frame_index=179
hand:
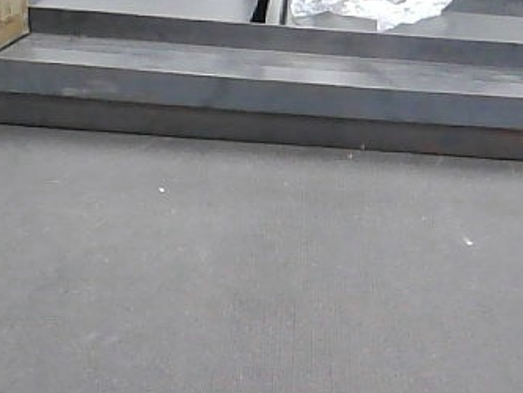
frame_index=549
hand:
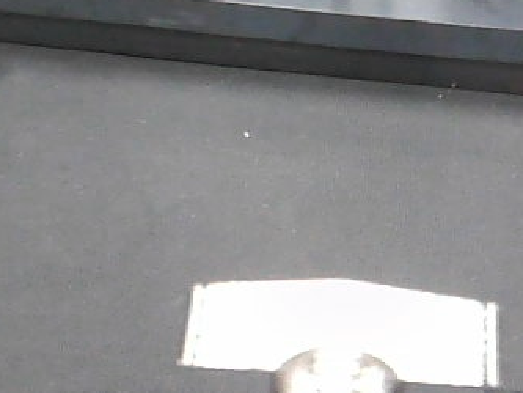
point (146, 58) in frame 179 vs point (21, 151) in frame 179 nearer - point (21, 151) in frame 179
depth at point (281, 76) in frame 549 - 34.1 in
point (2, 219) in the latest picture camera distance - 27.0 in
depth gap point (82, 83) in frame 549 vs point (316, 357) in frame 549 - 28.5 in
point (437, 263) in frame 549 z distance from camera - 25.5 in
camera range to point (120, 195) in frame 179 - 31.0 in
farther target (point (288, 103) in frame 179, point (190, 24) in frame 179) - point (190, 24) in frame 179
